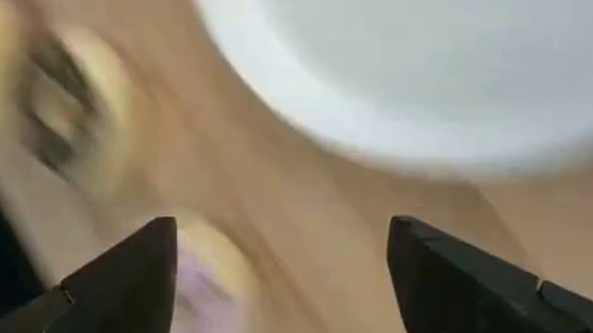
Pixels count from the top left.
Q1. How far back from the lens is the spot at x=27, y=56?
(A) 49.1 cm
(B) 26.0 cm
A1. B

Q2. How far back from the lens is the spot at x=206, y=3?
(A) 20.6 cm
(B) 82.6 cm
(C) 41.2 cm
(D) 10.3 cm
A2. A

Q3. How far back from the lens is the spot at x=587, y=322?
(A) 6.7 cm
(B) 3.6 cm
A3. A

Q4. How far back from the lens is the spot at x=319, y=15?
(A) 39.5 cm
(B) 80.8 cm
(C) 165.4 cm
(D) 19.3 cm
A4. D

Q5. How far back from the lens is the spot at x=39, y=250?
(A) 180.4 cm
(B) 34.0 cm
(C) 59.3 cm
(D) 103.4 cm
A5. B

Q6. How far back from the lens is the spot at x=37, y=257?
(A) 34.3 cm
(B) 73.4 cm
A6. A

